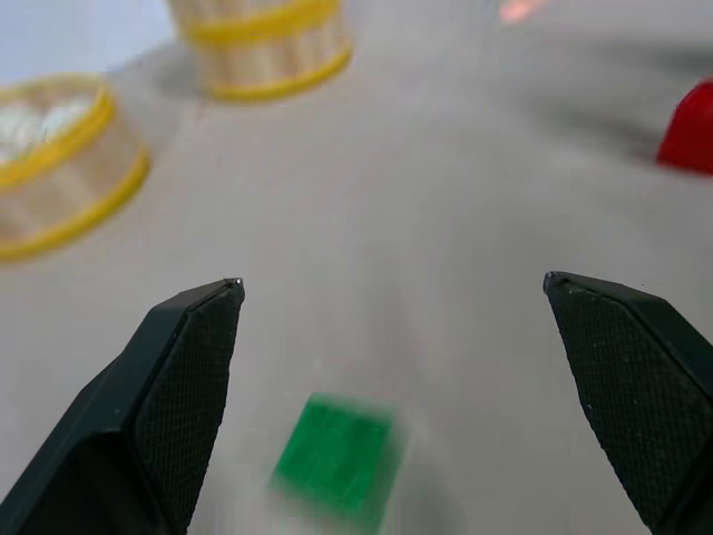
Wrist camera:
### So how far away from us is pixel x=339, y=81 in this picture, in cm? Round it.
43 cm

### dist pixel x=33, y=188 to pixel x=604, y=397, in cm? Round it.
33 cm

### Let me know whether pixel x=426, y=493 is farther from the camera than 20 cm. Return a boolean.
False

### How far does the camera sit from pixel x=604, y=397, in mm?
79 mm

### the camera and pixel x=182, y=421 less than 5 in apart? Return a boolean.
True

